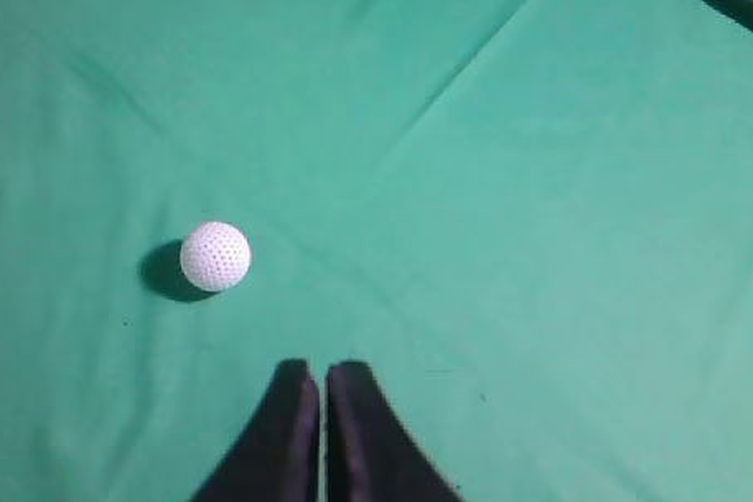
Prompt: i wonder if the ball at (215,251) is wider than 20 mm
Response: Yes

